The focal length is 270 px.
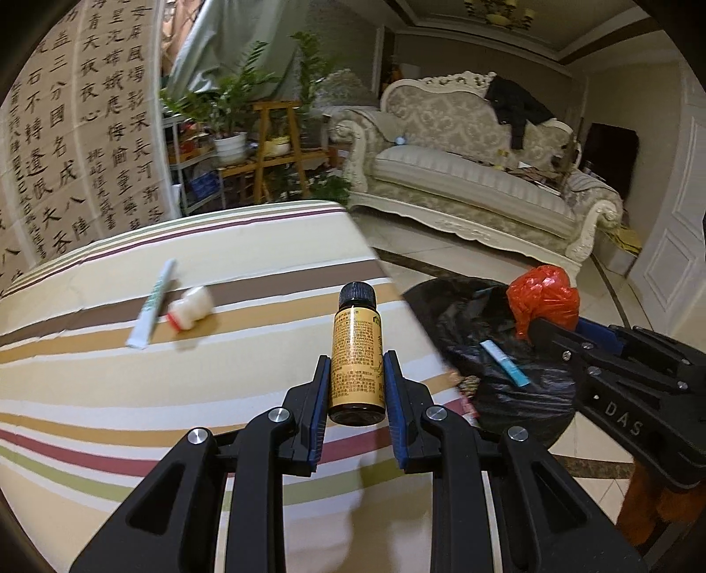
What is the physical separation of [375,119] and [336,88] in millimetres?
1919

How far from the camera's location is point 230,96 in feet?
2.737

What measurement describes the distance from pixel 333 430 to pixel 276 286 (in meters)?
0.139

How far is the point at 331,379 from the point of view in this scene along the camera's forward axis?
110 millimetres

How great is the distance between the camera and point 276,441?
6.8 cm

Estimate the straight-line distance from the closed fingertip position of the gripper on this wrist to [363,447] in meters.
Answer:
0.051

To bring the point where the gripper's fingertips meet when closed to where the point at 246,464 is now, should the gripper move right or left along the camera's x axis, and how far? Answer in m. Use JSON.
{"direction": "left", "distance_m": 0.028}

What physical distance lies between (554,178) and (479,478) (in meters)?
1.947

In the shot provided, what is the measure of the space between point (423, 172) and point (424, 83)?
3.559ft

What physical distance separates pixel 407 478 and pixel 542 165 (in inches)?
86.24

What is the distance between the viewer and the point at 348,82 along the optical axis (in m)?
2.816

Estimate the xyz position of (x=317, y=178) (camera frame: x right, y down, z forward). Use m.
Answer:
(-0.232, -0.697, 1.481)

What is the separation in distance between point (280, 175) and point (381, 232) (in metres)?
0.693

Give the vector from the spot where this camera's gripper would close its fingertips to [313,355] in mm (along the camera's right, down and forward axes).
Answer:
(-29, 6, 53)

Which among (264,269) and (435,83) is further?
(435,83)

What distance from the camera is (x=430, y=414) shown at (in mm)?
78

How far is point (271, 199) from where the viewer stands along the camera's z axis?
1.325m

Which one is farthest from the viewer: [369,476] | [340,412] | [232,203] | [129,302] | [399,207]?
[399,207]

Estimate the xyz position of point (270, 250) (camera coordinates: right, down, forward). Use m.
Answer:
(-0.092, -0.049, 0.278)

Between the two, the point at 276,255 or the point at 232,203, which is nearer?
the point at 276,255

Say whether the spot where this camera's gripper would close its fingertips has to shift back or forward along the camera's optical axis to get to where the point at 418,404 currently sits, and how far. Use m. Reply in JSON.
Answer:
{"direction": "back", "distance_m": 0.044}

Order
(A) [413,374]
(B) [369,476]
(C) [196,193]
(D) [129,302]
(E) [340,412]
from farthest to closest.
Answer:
(C) [196,193], (D) [129,302], (A) [413,374], (B) [369,476], (E) [340,412]

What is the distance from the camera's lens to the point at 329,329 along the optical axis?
202 millimetres

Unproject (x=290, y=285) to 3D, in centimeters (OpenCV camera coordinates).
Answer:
(-5.9, -1.0, 23.7)

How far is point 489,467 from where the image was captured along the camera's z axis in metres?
0.062

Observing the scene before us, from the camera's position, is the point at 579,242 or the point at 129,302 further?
the point at 579,242

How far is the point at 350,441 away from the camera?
139 millimetres
